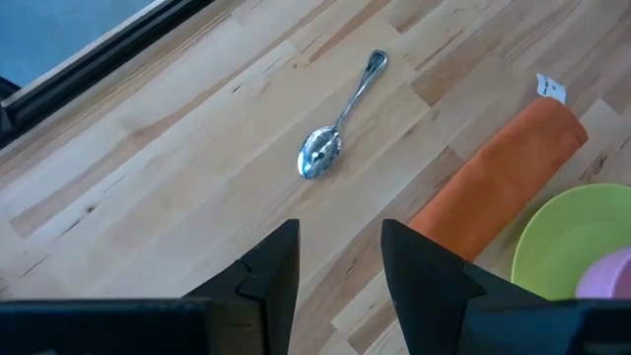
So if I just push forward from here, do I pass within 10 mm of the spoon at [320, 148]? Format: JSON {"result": false}
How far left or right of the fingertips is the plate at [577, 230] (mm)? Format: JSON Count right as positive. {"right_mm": 284}
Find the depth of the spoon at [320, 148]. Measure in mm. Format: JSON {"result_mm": 349}
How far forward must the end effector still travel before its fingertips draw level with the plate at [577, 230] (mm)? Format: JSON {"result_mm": 223}
